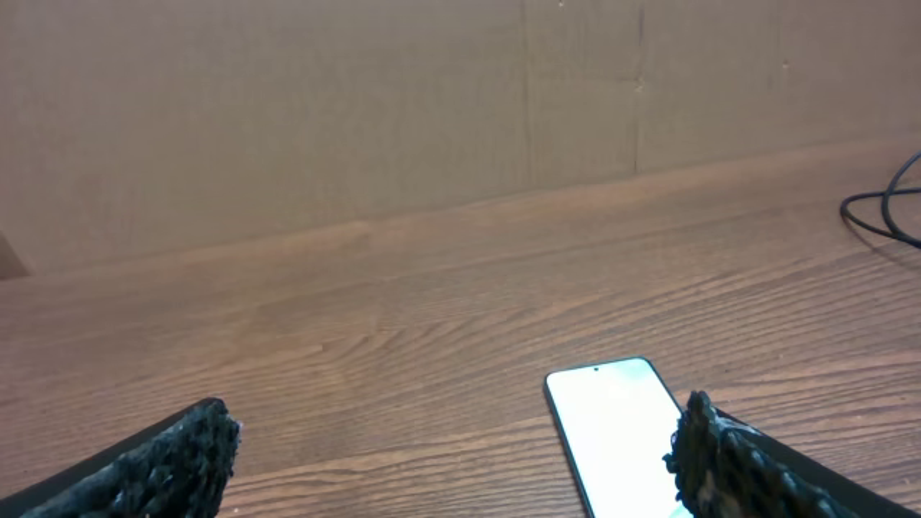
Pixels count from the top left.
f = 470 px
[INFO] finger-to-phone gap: 0.230m
